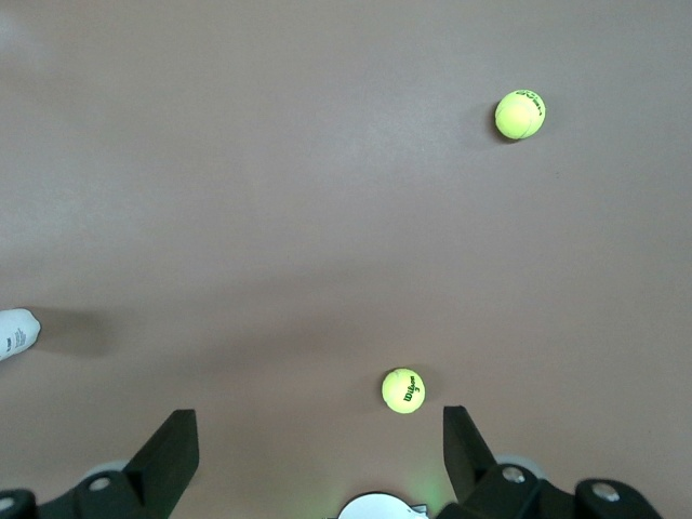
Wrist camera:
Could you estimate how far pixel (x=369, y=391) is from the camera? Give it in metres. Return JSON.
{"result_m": 0.703}

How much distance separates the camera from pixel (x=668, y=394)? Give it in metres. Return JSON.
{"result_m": 0.691}

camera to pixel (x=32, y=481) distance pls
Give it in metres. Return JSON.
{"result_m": 0.743}

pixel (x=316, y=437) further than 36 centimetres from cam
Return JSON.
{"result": true}

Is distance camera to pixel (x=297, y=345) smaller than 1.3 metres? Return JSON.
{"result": true}

